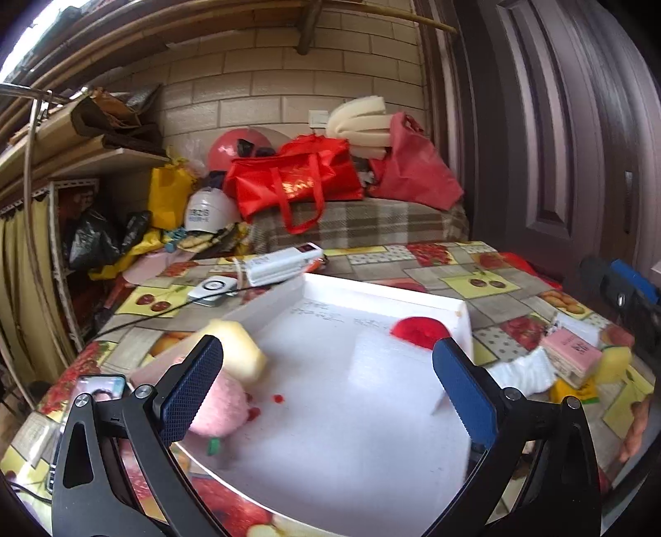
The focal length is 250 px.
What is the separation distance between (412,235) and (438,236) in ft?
0.295

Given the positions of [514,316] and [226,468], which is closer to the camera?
[226,468]

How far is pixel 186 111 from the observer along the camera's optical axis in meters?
0.827

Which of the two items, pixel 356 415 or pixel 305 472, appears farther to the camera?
pixel 356 415

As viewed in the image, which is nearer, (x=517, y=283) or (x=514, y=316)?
(x=514, y=316)

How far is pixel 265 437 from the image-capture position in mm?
162

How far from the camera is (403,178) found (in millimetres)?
739

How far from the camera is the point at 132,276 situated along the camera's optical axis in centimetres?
69.5

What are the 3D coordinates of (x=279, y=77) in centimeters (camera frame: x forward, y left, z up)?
(86.1, 21.0, 83.9)

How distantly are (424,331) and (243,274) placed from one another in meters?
0.363

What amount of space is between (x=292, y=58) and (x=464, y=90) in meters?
0.744

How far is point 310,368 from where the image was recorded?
0.805ft

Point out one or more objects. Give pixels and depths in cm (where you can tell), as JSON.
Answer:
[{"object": "white power strip", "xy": [285, 262], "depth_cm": 46.4}, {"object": "phone", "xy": [99, 386]}, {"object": "pink packet", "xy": [571, 351]}, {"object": "white cloth", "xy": [520, 372], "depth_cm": 17.7}, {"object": "white foam tray", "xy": [371, 455], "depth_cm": 14.8}, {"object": "pink plush ball", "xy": [221, 407], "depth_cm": 14.3}]

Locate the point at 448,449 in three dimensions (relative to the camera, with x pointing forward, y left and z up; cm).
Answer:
(14.2, -9.2, -13.5)

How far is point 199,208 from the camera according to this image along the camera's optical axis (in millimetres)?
762

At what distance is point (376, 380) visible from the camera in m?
0.226

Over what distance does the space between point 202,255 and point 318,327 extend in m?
0.571

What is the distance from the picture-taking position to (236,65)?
0.801m
